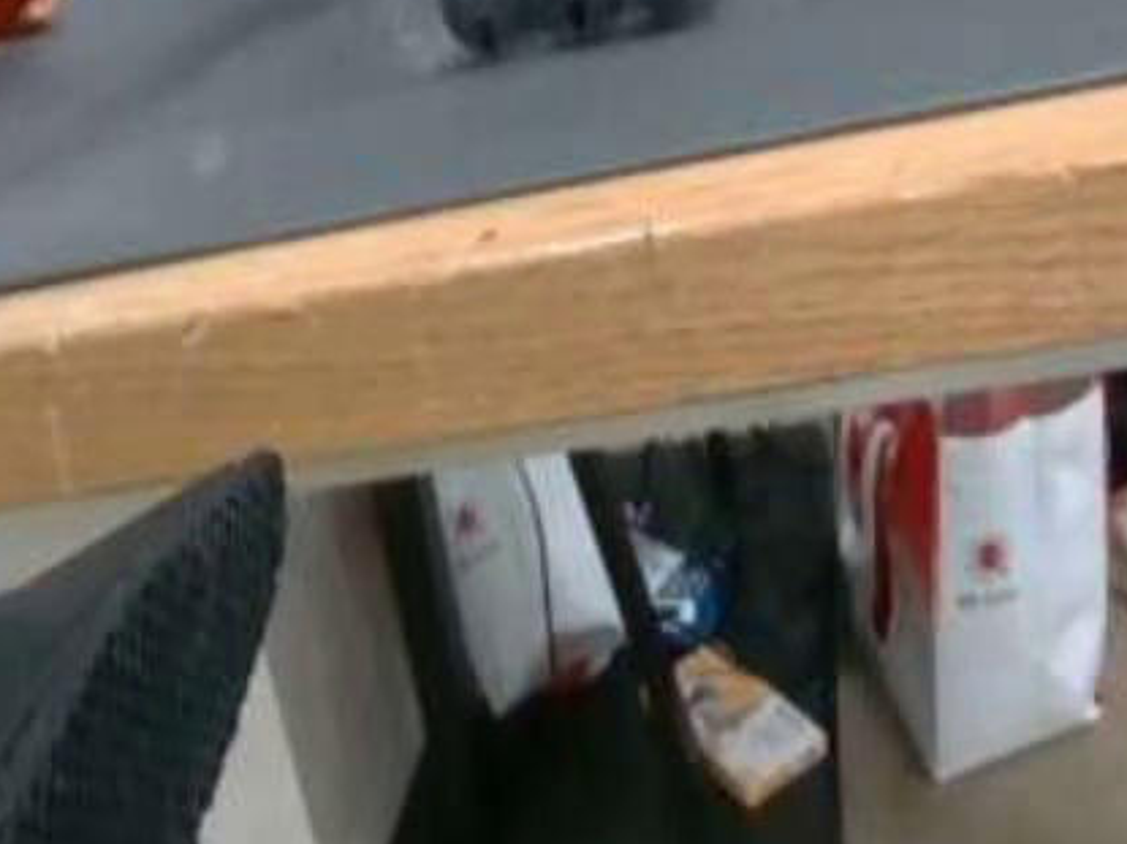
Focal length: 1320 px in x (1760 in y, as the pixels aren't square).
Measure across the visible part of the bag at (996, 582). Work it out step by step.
True size: about 28.8 cm
Edge pixels: (850, 589), (1107, 577)
Size in pixels = sqrt((1107 - 850)^2 + (589 - 577)^2) = 257 px
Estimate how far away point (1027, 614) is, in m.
1.315
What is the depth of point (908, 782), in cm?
132.7
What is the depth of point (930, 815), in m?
1.290
